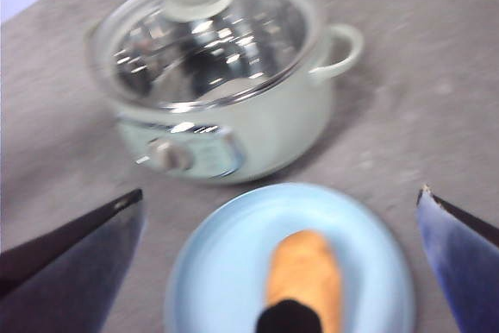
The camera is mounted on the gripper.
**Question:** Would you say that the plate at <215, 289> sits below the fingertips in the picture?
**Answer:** yes

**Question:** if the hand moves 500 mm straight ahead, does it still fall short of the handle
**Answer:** no

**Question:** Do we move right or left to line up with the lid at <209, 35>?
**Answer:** left

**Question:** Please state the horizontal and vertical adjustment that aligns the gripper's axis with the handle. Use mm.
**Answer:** 62 mm to the right / 18 mm up

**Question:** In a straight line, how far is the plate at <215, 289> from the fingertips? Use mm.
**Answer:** ~256 mm

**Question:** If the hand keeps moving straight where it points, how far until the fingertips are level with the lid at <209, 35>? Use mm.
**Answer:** ~382 mm

